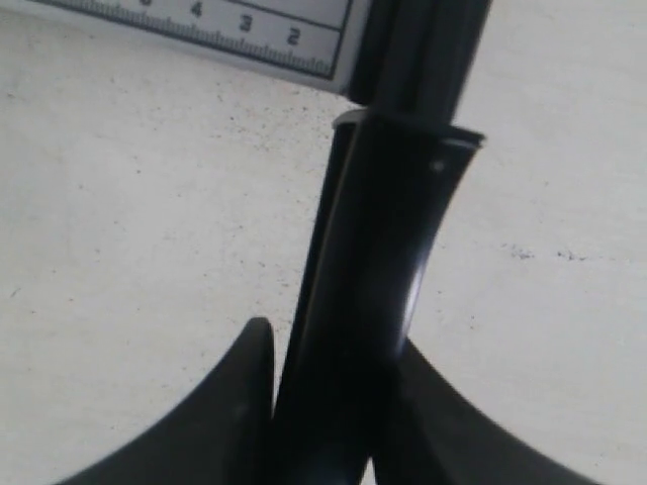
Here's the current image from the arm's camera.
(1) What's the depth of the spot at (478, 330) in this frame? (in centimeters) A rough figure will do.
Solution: Approximately 17 centimeters.
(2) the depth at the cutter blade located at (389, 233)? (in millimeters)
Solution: About 79 millimeters from the camera.
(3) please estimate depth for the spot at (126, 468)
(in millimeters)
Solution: 62 millimeters or so.
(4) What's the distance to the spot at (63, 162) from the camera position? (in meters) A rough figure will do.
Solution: Close to 0.15 meters.
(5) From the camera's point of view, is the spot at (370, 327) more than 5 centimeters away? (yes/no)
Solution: Yes.
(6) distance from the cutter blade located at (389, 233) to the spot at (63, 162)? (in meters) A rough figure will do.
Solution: They're about 0.11 meters apart.
